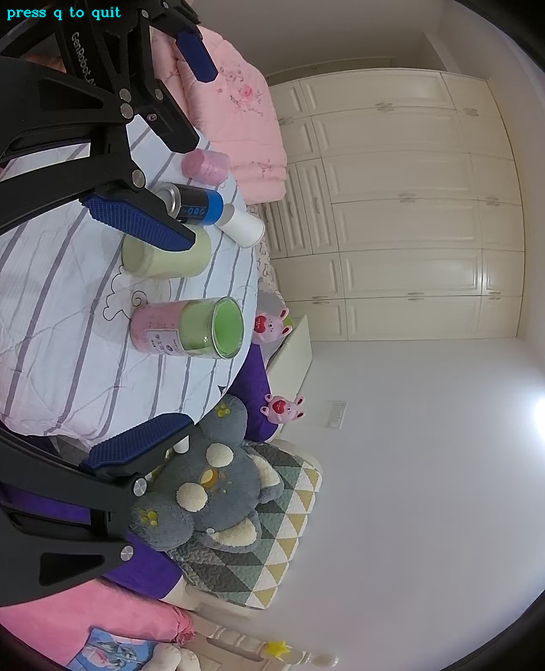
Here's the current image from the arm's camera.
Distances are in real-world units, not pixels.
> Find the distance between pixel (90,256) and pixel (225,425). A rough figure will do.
29 inches
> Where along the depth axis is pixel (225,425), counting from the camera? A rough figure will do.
34 inches
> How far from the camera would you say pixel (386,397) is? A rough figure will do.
57 inches
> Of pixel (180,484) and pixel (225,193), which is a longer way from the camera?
pixel (180,484)
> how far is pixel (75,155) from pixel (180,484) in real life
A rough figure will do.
32 inches
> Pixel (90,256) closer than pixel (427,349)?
yes
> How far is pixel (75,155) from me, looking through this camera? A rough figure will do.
8 inches
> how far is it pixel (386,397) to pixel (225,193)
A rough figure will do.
58 inches
